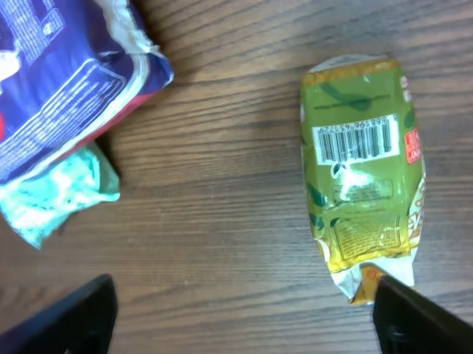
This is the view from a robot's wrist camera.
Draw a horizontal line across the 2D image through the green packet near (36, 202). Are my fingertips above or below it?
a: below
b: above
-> a
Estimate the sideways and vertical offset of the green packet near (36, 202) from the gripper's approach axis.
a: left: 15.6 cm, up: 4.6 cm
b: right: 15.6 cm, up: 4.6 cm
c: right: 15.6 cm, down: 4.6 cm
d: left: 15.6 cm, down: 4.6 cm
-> d
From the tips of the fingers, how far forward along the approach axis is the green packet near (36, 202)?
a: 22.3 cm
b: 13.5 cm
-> b
